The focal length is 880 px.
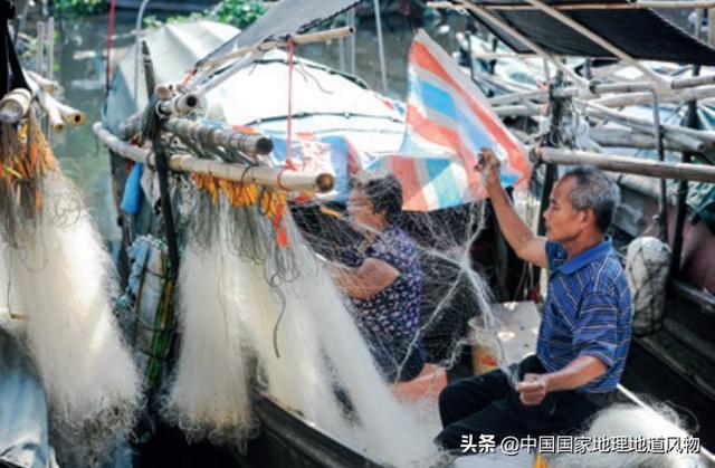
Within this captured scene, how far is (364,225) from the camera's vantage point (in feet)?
13.3

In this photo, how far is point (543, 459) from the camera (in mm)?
3373

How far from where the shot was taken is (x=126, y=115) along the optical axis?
24.0 ft

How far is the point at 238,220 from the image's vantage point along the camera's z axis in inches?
161

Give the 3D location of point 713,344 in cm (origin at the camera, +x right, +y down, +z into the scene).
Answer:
(231, 72, 573)

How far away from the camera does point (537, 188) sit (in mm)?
7180

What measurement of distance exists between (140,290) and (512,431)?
2605 millimetres

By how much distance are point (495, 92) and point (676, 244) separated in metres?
4.03

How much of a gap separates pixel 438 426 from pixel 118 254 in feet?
17.6

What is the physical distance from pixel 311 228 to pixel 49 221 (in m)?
1.31

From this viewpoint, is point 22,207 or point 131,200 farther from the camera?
point 131,200

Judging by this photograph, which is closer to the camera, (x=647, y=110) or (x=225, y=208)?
(x=225, y=208)

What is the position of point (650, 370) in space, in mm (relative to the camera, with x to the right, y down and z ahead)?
(2132, 991, 6402)

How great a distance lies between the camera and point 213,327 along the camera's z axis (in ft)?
14.3

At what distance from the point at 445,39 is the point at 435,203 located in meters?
17.5

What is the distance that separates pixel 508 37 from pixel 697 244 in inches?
73.4

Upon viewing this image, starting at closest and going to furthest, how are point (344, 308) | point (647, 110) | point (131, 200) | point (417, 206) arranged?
point (344, 308), point (417, 206), point (131, 200), point (647, 110)

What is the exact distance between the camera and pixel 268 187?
12.5 feet

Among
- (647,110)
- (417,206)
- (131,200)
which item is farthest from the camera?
(647,110)

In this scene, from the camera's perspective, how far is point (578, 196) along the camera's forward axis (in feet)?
11.1

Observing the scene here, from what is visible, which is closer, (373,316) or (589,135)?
(373,316)

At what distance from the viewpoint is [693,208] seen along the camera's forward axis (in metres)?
5.88

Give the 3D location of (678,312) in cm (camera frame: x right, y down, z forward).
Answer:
(220, 53, 602)
